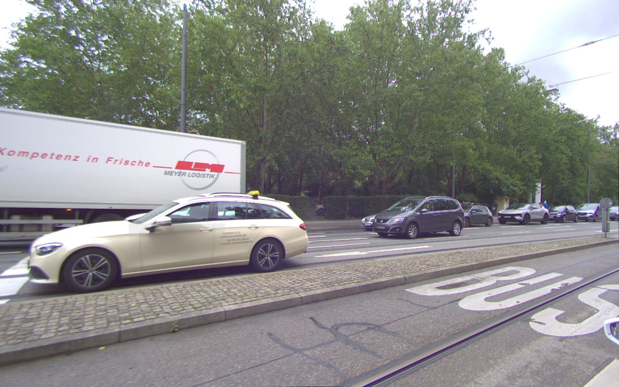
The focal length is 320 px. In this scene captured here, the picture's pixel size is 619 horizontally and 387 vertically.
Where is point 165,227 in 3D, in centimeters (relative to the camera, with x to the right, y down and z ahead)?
(-249, 51, 541)

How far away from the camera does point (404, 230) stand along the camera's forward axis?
1267cm

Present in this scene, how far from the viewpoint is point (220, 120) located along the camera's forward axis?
20618 mm

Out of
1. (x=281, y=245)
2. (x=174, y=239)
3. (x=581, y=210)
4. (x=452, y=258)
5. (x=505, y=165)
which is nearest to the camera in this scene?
(x=174, y=239)

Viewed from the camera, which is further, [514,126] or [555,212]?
[514,126]

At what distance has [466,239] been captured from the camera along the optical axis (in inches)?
468

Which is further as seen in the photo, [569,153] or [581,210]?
[569,153]

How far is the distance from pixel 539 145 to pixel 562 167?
6644mm

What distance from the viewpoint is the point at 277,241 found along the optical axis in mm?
6538

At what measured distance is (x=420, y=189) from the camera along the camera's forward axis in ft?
114

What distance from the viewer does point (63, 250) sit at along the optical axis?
463cm

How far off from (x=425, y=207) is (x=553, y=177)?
47.5m

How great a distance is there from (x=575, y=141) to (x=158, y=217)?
189 ft

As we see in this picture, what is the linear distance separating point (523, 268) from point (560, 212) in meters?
28.5

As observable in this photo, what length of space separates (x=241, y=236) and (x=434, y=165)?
39.8 meters

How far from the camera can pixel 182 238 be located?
18.4 ft

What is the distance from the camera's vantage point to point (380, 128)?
939 inches

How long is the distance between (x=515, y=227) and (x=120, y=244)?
2006 centimetres

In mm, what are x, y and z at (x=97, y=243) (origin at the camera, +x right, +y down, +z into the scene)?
(-3294, 705, 4884)

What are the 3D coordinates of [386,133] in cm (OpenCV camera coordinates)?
(582, -465, 2478)

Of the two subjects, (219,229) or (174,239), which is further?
(219,229)

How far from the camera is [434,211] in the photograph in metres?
13.8

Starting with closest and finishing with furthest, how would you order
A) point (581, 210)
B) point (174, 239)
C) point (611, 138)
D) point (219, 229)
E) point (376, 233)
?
point (174, 239) → point (219, 229) → point (376, 233) → point (581, 210) → point (611, 138)
